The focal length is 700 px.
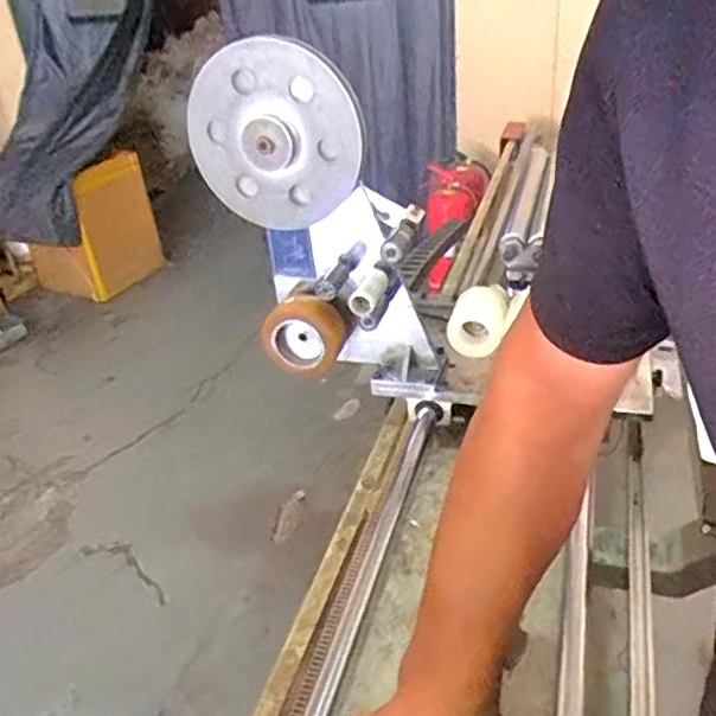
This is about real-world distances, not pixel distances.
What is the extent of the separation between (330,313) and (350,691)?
504mm

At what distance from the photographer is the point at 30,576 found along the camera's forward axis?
1.782 metres

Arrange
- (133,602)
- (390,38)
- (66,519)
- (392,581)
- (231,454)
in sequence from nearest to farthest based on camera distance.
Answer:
(392,581) → (133,602) → (66,519) → (231,454) → (390,38)

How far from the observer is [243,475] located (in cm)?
213.8

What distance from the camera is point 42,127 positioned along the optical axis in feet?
8.247

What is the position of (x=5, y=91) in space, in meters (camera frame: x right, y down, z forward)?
(-1.256, -0.948, 2.489)

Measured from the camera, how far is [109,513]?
1.998 meters

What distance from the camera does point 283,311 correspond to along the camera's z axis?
3.282 ft

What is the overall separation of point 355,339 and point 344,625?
41.2 cm

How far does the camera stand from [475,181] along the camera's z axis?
241.0 cm

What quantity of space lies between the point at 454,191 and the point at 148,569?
1.478 metres

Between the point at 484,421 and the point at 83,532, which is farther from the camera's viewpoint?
the point at 83,532

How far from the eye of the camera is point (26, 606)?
1.717 m

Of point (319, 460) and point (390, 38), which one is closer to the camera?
point (319, 460)

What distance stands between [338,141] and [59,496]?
1645mm

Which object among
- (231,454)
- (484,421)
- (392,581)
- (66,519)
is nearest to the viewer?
(484,421)

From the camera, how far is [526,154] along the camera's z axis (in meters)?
2.023

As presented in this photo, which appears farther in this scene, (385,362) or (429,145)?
(429,145)

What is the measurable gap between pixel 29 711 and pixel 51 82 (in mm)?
1892

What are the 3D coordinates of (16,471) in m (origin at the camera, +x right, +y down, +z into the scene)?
(-1.041, 0.345, 2.126)

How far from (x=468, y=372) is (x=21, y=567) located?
1.404 meters

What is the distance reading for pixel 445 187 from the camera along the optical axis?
7.648 feet

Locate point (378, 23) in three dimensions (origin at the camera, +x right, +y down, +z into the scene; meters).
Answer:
(0.073, -1.174, 2.449)
